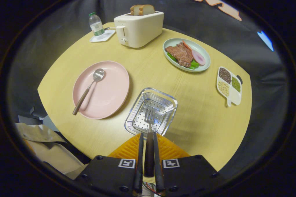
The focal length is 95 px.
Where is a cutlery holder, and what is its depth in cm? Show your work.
Location: (162, 103)
Opposite edges: (132, 106), (171, 123)
Apparent size = √((171 − 132)² + (123 − 106)²) = 43 px
Actual size ≈ 12.3 cm
Depth = focal length × actual size ÷ apparent size = 95 × 12.3 ÷ 43 = 27.2 cm
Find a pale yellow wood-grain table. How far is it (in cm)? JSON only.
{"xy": [200, 116], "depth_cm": 26.8}
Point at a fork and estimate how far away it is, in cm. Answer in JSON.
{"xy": [149, 117], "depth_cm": 25.7}
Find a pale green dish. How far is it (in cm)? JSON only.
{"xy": [203, 54], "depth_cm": 32.9}
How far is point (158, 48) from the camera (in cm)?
34.9
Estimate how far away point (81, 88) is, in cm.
27.5
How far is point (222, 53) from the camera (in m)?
0.415
